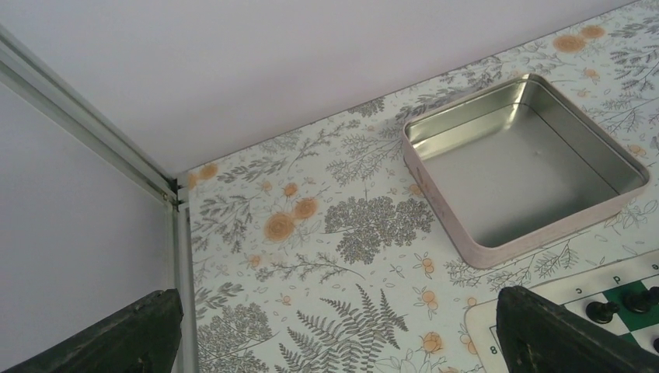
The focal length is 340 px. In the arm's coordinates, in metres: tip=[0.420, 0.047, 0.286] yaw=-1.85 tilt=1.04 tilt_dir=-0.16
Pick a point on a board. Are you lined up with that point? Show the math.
Board: at (630, 275)
Spot straight below the gripper: below the image
Error right in the image ≈ 0.232 m
Error up in the image ≈ 0.081 m
Image right, in the arm's axes = (cos(yaw), sin(yaw)) = (cos(-1.85), sin(-1.85)) = (-0.276, -0.961)
Image up, in the arm's axes = (-sin(yaw), cos(yaw)) = (0.961, -0.276)
Move = error right × image right + error up × image up = 0.232 × (-0.276, -0.961) + 0.081 × (0.961, -0.276) = (0.014, -0.245) m
Target = tip + move = (0.420, 0.047) + (0.014, -0.245) = (0.434, -0.198) m
Length of the move = √(0.014² + (-0.245)²) = 0.245 m
Lined up (within 0.02 m)? 0.245 ≥ 0.02, so no
